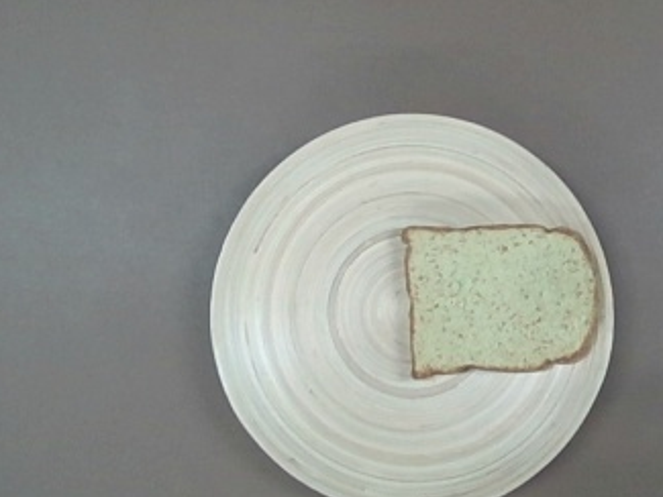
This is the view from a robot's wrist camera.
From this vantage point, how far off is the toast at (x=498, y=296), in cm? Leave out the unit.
57.7

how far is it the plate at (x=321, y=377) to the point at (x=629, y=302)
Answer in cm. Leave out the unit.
25.3

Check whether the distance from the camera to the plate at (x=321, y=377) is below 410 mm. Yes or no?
no

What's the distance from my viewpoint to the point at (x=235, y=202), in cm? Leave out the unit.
64.4

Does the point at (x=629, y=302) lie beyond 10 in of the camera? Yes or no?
yes

